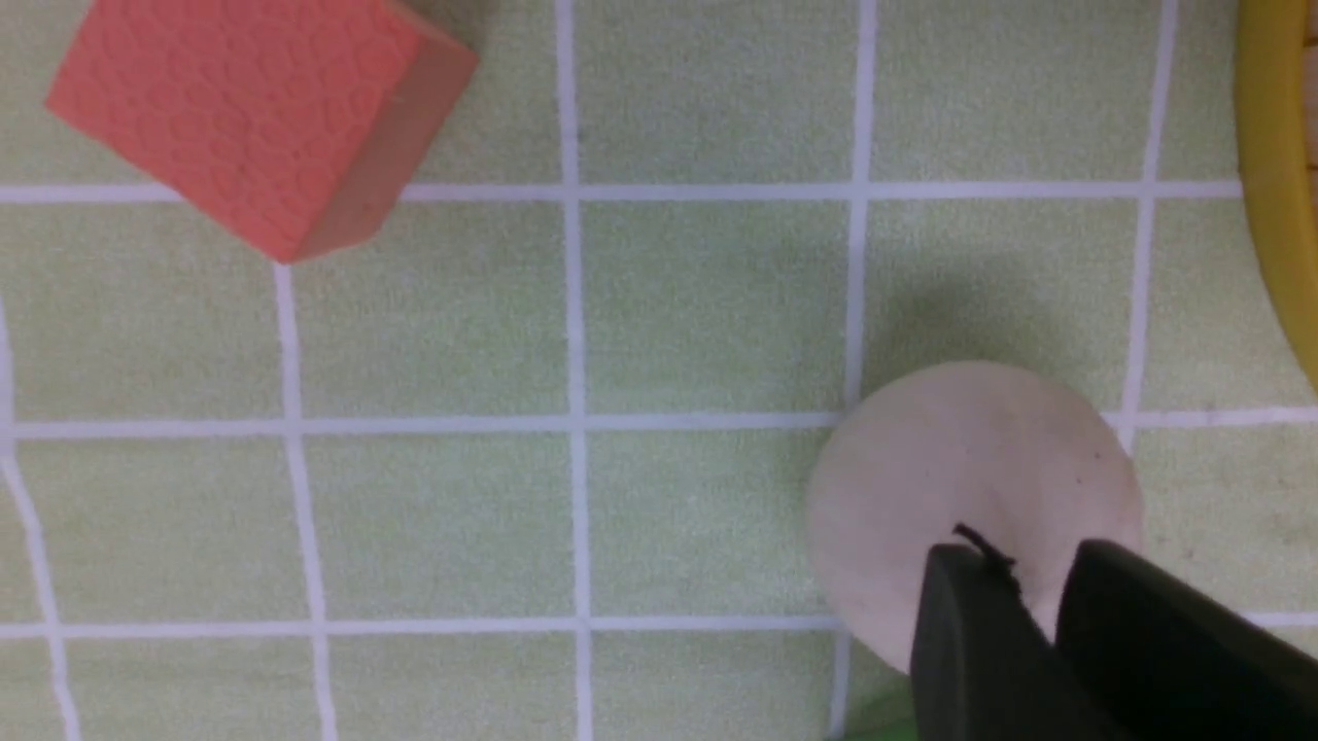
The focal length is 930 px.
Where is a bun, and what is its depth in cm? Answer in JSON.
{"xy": [969, 462], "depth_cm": 12.9}
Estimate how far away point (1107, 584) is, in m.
0.104
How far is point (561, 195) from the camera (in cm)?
15.1
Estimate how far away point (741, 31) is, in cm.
14.6
